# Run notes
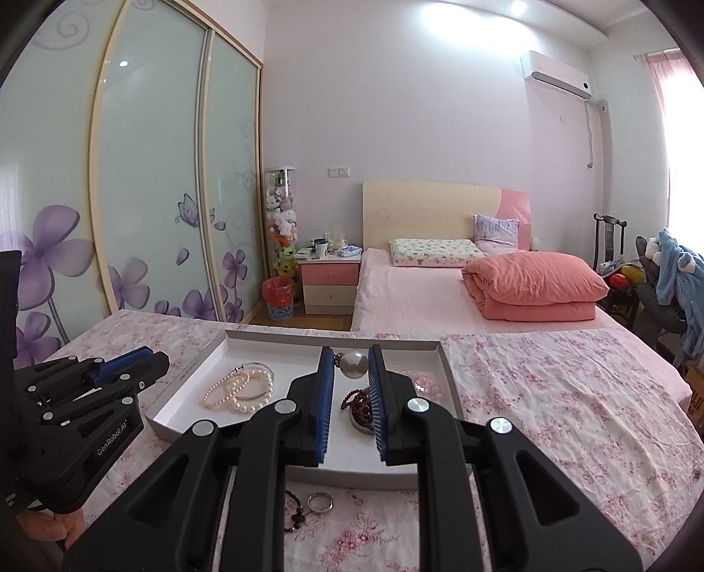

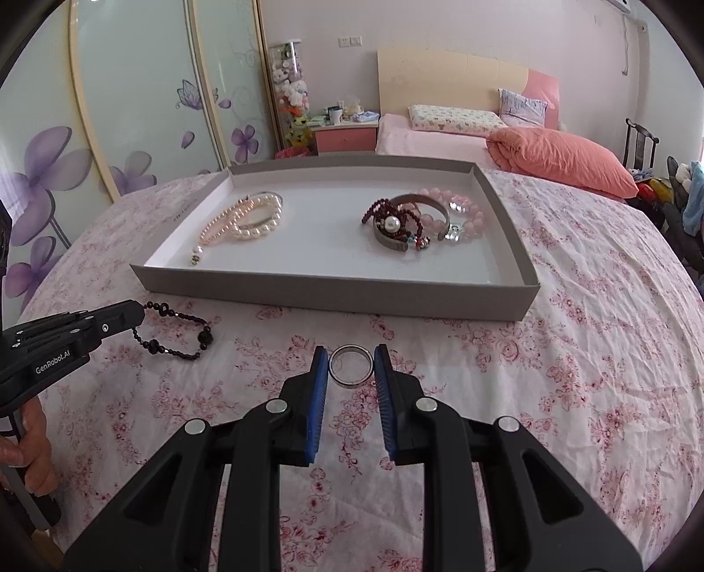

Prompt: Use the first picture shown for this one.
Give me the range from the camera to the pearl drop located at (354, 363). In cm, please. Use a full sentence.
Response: The pearl drop located at (354, 363) is at a depth of 12 centimetres.

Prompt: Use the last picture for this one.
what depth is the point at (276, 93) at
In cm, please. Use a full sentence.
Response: The point at (276, 93) has a depth from the camera of 166 centimetres.

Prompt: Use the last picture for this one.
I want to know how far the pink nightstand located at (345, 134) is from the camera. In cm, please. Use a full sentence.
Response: The image puts the pink nightstand located at (345, 134) at a depth of 170 centimetres.

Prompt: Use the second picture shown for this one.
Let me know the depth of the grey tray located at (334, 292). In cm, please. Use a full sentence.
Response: Along the camera's viewing axis, the grey tray located at (334, 292) is 16 centimetres out.

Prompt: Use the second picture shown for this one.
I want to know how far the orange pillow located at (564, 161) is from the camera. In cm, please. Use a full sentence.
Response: The orange pillow located at (564, 161) is at a depth of 75 centimetres.

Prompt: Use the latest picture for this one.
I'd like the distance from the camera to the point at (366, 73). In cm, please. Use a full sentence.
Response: The distance between the lens and the point at (366, 73) is 161 centimetres.

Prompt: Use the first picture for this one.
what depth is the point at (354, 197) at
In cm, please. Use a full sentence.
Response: The distance between the camera and the point at (354, 197) comes out to 218 centimetres.

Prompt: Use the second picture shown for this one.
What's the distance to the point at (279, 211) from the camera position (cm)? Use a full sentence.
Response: The point at (279, 211) has a depth from the camera of 26 centimetres.

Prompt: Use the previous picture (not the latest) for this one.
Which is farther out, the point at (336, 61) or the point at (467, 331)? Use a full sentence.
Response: Of the two, the point at (336, 61) and the point at (467, 331), the farther is the point at (336, 61).

